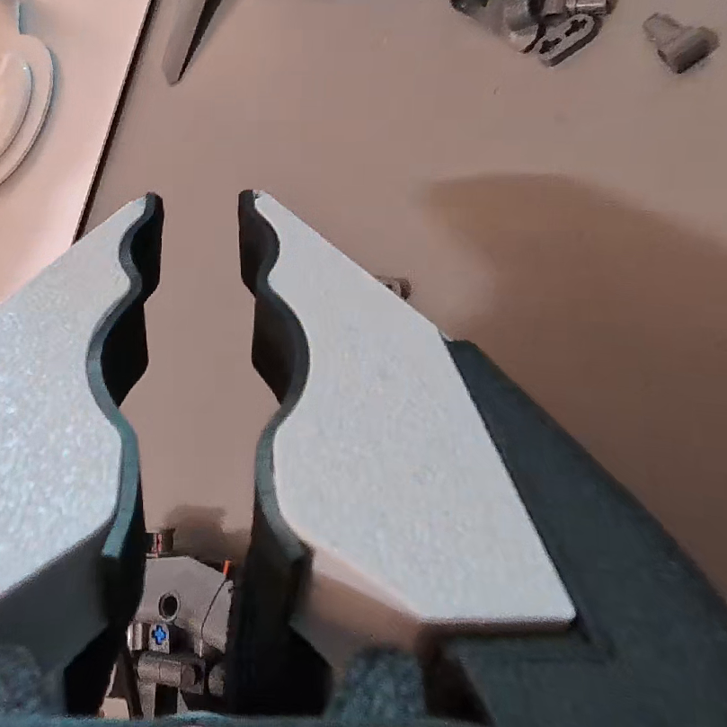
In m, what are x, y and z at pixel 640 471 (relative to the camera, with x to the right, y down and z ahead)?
(0.056, 0.022, 0.178)

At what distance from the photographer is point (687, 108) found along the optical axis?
18.7 cm

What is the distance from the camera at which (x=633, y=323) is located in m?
0.183

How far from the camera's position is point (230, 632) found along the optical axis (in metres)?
0.179

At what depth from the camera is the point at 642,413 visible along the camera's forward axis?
18.0 cm

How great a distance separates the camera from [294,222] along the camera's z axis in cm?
11.9

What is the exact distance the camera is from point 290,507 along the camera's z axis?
7.5 cm

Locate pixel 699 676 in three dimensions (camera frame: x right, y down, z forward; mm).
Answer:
(25, 25, 70)

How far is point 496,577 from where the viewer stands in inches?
2.89

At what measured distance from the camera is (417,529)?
7.6 centimetres

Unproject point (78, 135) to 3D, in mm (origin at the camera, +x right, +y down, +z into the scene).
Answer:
(-122, -97, 282)

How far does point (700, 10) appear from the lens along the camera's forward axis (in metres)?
0.190
